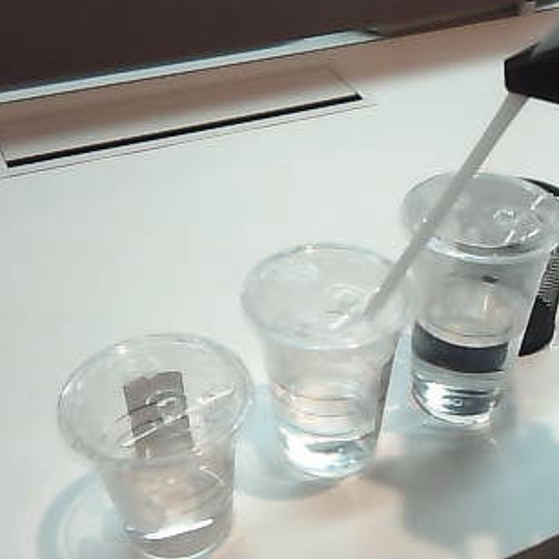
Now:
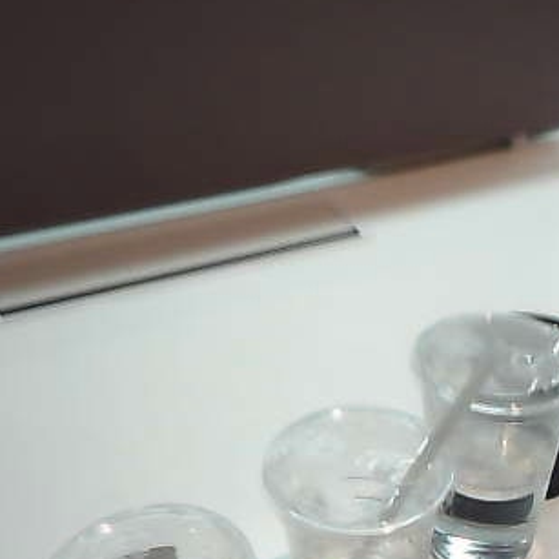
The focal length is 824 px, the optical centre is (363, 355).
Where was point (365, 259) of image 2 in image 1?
[365, 124]
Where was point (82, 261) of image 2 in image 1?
[87, 116]
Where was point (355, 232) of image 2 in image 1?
[357, 97]
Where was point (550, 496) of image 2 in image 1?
[526, 351]
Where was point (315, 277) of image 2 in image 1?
[316, 141]
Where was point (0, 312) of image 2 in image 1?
[8, 163]
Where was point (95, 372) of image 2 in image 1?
[102, 223]
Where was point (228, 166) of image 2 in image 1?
[231, 24]
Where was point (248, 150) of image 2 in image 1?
[252, 7]
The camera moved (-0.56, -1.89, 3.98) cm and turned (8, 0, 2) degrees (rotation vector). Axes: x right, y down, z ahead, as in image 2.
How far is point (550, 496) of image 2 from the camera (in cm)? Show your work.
Same point in image 1: (526, 351)
Lens distortion: small
With the camera's turn undone = (526, 351) rotated by (-8, 0, -2) degrees = (529, 461)
Disparity in y = 461 - 496 = -35 px
Pixels from centre = 461 - 355 = 106 px
Depth = (focal length × move down - pixels from centre × move ahead) / disparity = (824 × (-1.89) - 106 × 3.98) / (-35) = (-1557.36 - 421.88) / (-35) = -1979.24 / (-35) = 56.5 cm
